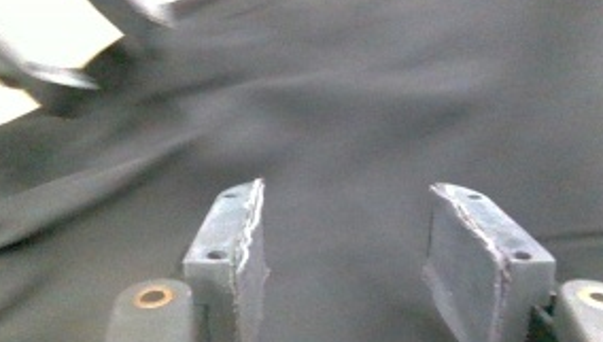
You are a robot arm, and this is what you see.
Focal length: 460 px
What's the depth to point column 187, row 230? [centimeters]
18.7cm

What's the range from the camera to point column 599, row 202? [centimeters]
16.3cm

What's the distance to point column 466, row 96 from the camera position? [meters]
0.201m

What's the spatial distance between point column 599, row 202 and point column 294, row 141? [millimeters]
121mm

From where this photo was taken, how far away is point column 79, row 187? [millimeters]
203mm

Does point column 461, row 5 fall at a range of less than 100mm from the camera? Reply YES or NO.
NO

